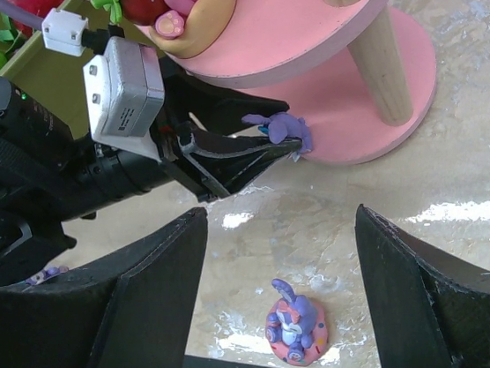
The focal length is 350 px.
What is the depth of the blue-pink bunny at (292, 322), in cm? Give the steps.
Actual size ~ 5.5 cm
Edge pixels: (267, 319), (327, 328)
Size in pixels = sqrt((327 - 267)**2 + (328 - 319)**2) = 61 px
Depth = focal length * actual size / size in pixels = 350 * 5.5 / 61 = 31.6 cm
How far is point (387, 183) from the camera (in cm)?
33.6
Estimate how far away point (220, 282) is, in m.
0.39
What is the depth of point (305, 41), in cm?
17.9
